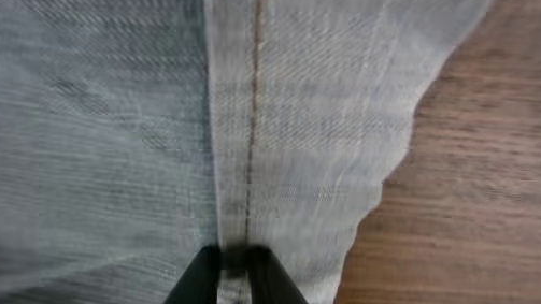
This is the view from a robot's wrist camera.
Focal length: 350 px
[request] The spot at x=389, y=48 — depth in centimeters?
[reply] Around 7.0cm.
[request] What's the camera's distance to the spot at x=148, y=9 in centimeters?
[reply] Its depth is about 6.5cm.
[request] Distance, the spot at x=471, y=107 to the spot at x=389, y=48 in centimeters?
[reply] About 2.3cm, straight-line.
